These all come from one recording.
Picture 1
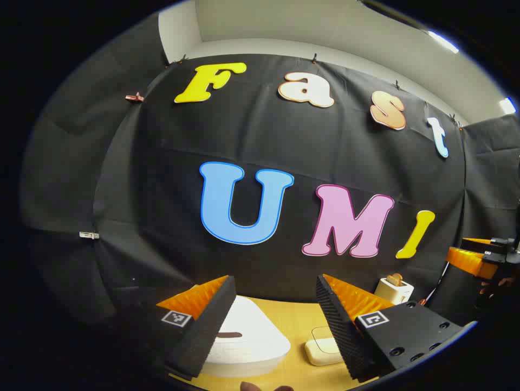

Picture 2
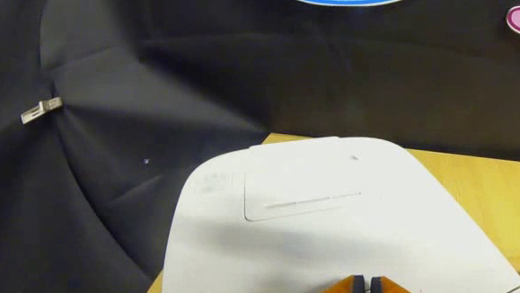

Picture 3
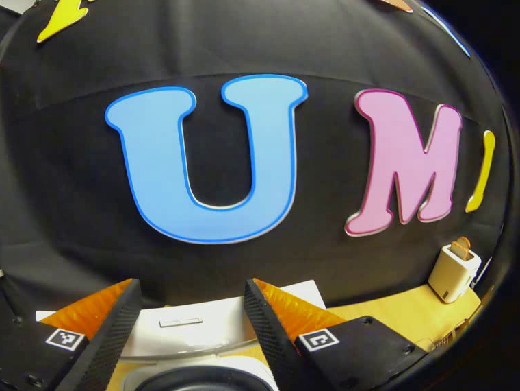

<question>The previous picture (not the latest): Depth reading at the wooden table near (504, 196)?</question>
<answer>approx. 15.7 inches</answer>
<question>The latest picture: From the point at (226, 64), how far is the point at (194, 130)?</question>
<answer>approx. 5.5 inches</answer>
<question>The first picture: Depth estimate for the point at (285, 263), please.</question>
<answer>approx. 24.9 inches</answer>
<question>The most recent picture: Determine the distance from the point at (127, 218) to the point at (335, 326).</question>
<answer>approx. 16.2 inches</answer>
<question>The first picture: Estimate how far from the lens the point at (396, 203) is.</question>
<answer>approx. 21.9 inches</answer>
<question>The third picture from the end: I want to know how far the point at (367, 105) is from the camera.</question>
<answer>approx. 23.1 inches</answer>
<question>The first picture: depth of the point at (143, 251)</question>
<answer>approx. 24.8 inches</answer>
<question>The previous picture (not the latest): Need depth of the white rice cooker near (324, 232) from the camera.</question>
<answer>approx. 7.5 inches</answer>
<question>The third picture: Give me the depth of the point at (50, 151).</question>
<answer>approx. 11.9 inches</answer>
